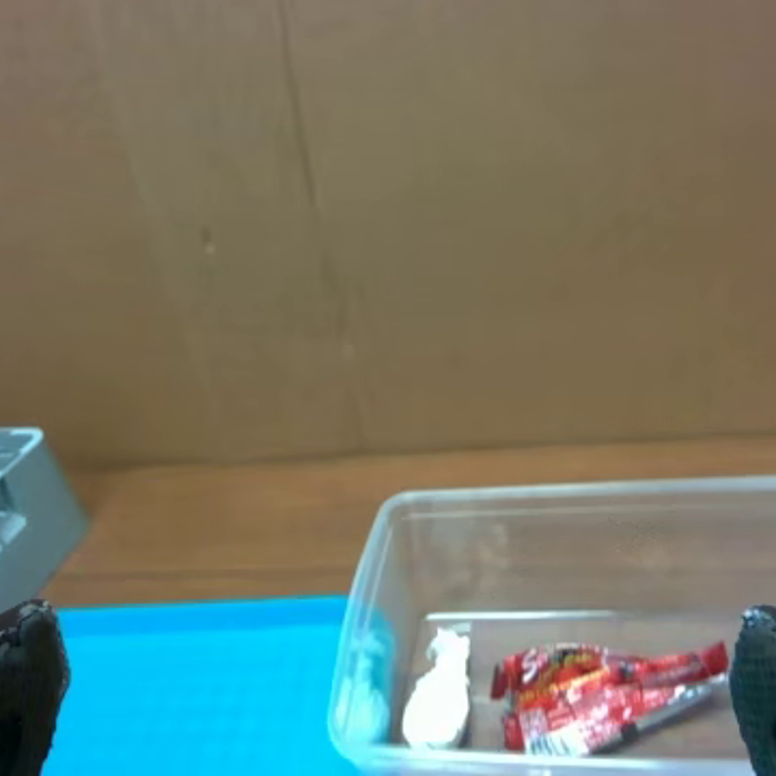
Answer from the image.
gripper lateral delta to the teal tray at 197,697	left by 13 centimeters
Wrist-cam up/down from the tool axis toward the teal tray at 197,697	down
